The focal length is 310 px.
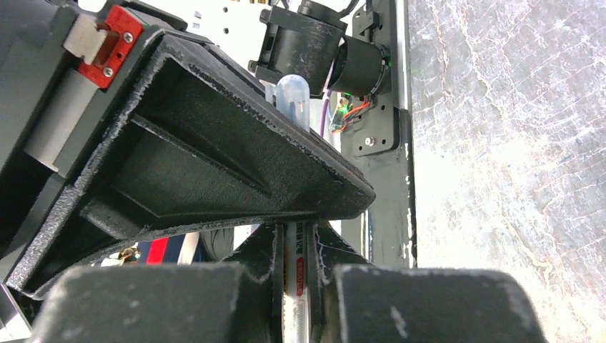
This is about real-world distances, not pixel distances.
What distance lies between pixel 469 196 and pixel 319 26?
0.20m

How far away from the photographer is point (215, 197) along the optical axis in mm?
105

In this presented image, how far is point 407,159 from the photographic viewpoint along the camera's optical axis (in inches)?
12.84

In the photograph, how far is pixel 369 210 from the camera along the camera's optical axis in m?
0.37

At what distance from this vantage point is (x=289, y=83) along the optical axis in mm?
114

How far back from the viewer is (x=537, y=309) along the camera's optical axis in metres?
0.21

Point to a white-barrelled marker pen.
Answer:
(296, 275)

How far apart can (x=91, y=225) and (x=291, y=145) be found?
74mm

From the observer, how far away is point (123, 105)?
3.24 inches

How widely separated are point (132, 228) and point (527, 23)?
0.29 metres

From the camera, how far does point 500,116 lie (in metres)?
0.25

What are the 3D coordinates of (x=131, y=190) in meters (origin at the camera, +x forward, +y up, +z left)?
(0.103, -0.006, 0.057)

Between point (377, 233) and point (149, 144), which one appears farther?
point (377, 233)

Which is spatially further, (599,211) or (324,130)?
(324,130)

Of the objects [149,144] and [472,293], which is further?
[149,144]

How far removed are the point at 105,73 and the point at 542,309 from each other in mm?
281

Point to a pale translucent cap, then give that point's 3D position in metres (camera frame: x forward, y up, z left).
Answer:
[293, 96], at (0.112, 0.027, 0.003)

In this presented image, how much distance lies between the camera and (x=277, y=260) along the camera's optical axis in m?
0.08

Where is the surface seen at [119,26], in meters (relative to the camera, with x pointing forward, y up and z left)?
(0.074, 0.036, 0.044)
